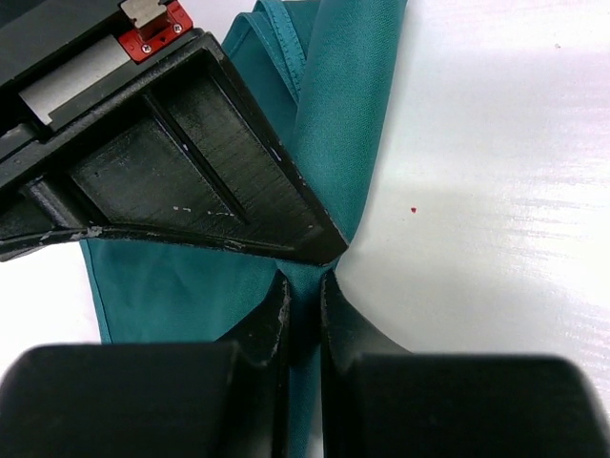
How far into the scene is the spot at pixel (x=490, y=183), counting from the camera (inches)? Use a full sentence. From the viewpoint of this photo, the spot at pixel (x=490, y=183) is 5.1 inches away.
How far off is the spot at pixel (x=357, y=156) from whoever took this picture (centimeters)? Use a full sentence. The range from the camera to the spot at pixel (x=357, y=156) is 14.5 centimeters.
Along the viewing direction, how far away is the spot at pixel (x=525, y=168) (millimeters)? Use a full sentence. The camera is separated from the spot at pixel (x=525, y=168) by 124 millimeters.
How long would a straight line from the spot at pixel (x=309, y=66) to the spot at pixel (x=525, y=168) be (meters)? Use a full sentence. The straight-line distance between the spot at pixel (x=309, y=66) and the spot at pixel (x=525, y=168) is 0.091 meters.
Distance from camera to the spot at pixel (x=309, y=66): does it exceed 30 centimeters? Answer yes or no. no
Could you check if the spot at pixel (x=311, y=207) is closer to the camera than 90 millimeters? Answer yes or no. no
